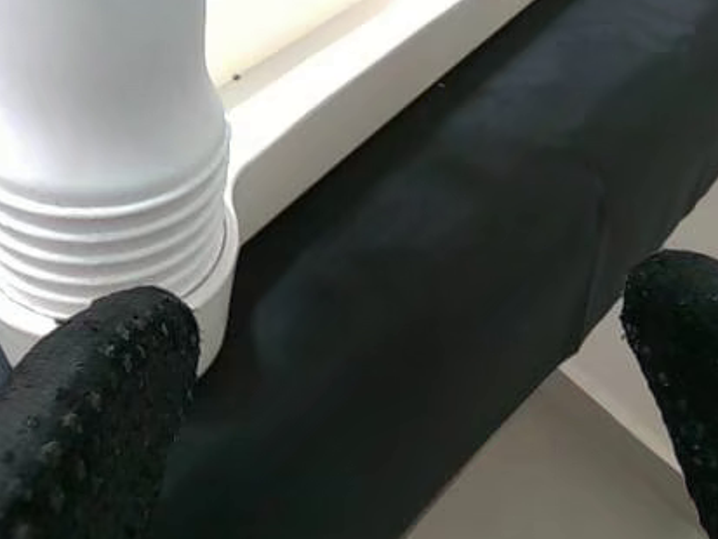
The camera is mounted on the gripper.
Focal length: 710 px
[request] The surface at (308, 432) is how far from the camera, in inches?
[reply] 7.6in
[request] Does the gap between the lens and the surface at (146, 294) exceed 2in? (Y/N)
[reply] Y
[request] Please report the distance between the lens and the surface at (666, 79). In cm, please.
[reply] 32.0cm
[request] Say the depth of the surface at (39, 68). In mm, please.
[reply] 104mm
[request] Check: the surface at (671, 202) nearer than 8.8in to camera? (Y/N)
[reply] N
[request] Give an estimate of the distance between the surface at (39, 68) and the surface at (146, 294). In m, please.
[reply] 0.038m
